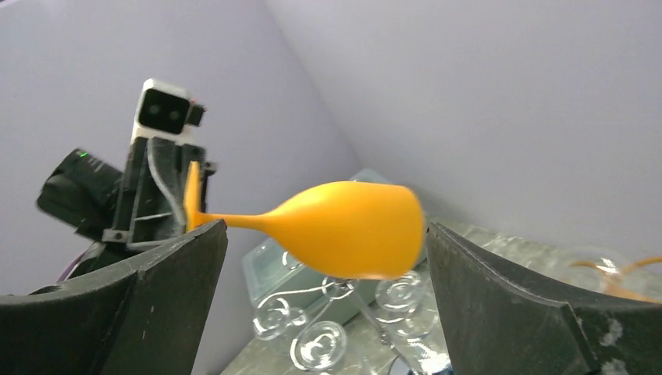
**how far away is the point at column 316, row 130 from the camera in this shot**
Its depth is about 98.3 cm.

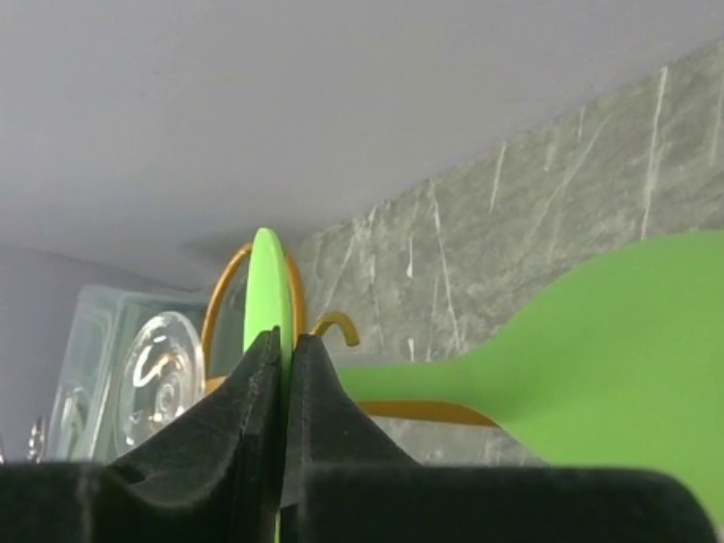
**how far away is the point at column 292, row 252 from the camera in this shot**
Its depth is about 87.3 cm.

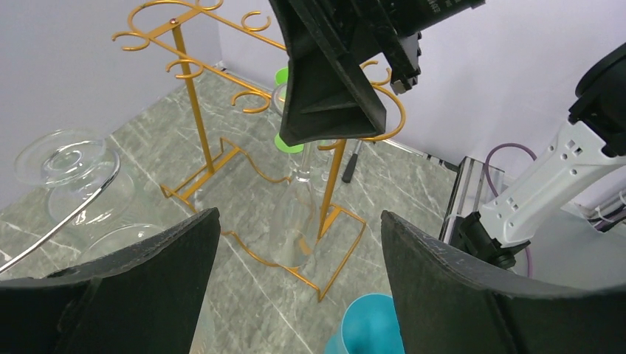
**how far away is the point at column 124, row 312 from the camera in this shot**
Its depth is about 7.5 cm.

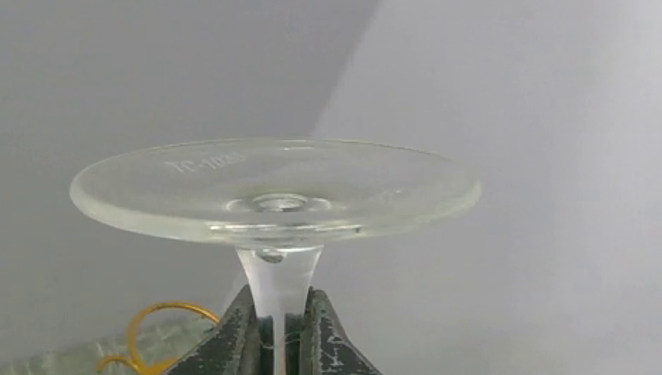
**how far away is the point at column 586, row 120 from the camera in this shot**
Its depth is about 62.8 cm.

